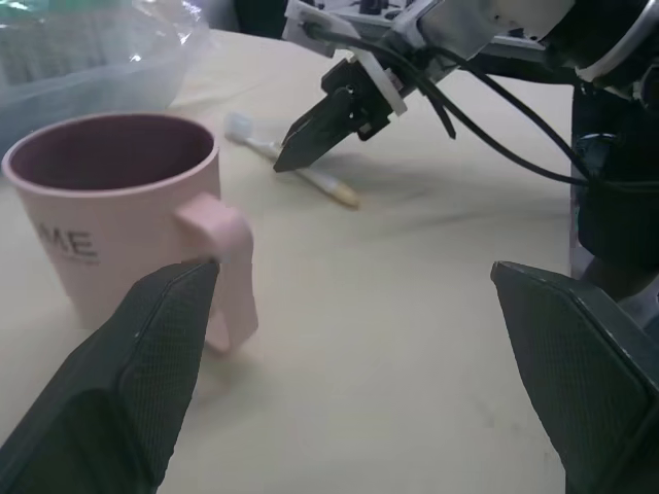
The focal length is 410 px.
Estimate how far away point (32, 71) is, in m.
0.301
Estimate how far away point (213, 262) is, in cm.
9.8
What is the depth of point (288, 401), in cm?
17.0
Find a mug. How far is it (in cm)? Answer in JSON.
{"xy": [108, 228], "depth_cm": 14.5}
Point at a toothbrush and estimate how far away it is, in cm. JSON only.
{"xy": [239, 129], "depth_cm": 39.9}
